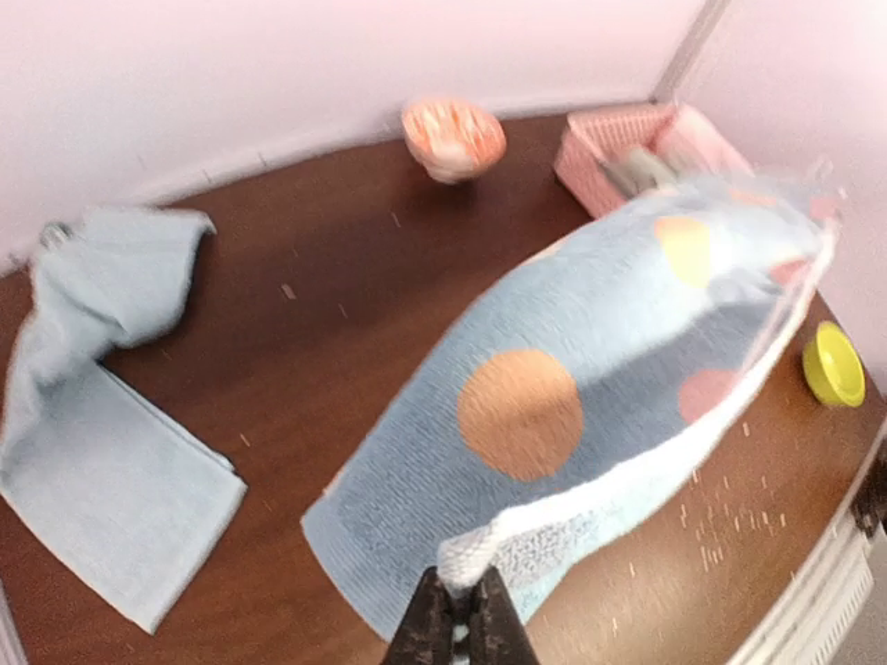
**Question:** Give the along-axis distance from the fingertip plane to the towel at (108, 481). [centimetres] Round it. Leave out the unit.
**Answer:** 16

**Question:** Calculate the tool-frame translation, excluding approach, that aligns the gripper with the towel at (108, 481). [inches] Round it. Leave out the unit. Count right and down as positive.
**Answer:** [-11, 5]

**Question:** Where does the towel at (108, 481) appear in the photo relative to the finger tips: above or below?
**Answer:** above

